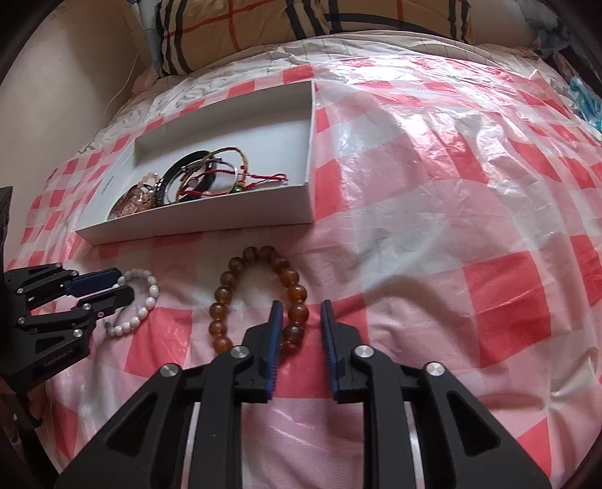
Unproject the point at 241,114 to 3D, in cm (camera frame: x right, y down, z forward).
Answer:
(-7.7, -17.4, 24.9)

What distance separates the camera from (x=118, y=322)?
0.456ft

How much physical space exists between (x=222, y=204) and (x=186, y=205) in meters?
0.028

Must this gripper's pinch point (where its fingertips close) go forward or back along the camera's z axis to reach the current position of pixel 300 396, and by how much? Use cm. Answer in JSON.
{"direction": "back", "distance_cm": 3.0}

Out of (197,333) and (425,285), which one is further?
(197,333)

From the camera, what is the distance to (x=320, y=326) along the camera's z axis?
0.112 meters

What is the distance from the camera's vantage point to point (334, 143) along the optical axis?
0.184 metres

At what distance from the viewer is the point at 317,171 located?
0.572 ft

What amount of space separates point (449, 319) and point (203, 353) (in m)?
0.135

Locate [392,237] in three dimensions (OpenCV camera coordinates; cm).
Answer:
(4.9, -0.8, 12.0)

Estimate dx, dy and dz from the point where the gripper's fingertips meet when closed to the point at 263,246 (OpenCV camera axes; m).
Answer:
(-0.027, -0.040, 0.023)

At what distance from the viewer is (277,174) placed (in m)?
0.183

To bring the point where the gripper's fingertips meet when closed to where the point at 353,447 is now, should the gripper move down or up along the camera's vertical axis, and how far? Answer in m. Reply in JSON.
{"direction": "down", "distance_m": 0.054}

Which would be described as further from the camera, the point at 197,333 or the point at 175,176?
the point at 175,176

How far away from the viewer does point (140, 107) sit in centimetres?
52.6

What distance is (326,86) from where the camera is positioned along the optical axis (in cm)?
26.3

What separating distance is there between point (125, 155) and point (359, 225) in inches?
13.97

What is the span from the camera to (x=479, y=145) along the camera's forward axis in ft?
0.435

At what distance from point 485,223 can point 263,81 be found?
1.439 feet

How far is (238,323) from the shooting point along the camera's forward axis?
12.6 centimetres

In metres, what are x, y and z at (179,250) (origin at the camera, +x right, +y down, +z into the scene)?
(-0.097, -0.001, 0.165)

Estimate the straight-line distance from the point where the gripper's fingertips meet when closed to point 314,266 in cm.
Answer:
2.9

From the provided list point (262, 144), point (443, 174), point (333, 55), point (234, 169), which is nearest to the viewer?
point (443, 174)

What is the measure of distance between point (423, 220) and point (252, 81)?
44.4cm

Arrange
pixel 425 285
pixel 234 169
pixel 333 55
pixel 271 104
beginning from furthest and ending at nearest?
pixel 333 55 > pixel 271 104 > pixel 234 169 > pixel 425 285

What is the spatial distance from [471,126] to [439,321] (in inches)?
7.04

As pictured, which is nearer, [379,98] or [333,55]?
[379,98]
